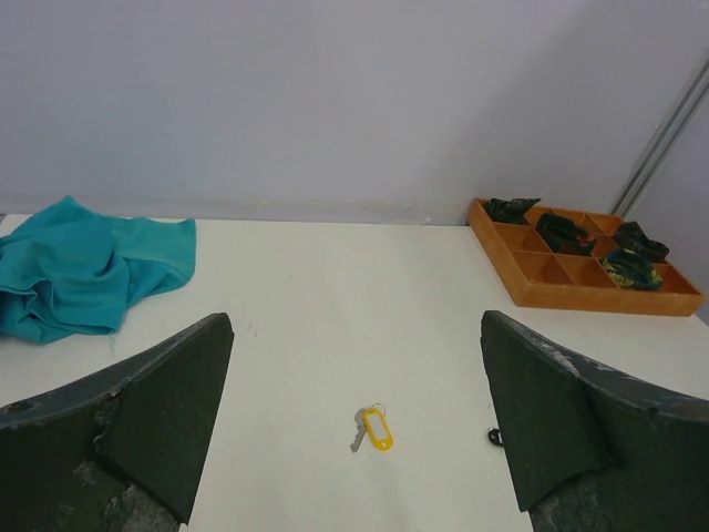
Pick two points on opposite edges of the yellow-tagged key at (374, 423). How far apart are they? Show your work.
Physical size ≈ 4.8 cm
Endpoints: (368, 408), (387, 451)
Size in pixels = √((387 − 368)² + (451 − 408)²) = 47 px
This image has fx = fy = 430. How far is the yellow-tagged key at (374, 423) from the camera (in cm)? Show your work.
Depth = focal length × physical size ÷ size in pixels = 430 × 4.8 ÷ 47 = 43.9 cm
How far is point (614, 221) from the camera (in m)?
0.909
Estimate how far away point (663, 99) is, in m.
0.808
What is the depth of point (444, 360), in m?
0.557
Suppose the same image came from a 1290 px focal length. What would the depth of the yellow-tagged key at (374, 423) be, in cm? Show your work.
Depth = focal length × physical size ÷ size in pixels = 1290 × 4.8 ÷ 47 = 131.7 cm
